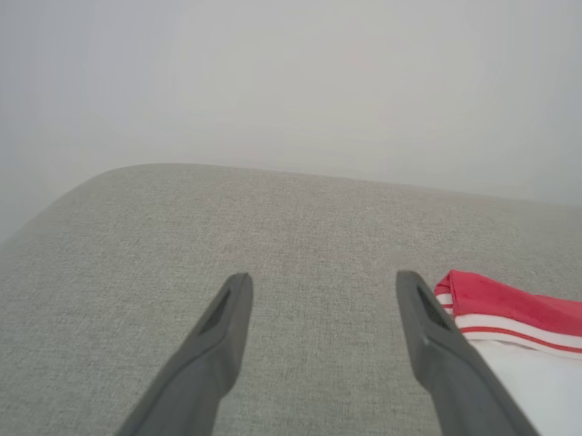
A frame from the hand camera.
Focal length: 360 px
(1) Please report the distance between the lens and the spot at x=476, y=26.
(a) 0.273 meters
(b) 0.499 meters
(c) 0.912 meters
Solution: b
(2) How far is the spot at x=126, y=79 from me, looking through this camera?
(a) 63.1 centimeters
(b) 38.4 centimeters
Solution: a
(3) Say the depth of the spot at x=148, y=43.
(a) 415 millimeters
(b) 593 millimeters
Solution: b
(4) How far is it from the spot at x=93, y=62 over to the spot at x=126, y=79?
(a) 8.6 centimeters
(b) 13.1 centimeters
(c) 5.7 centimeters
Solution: c
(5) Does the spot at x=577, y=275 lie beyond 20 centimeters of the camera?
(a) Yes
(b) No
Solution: a
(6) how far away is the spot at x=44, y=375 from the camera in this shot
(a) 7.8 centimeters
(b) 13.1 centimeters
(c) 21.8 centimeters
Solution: c
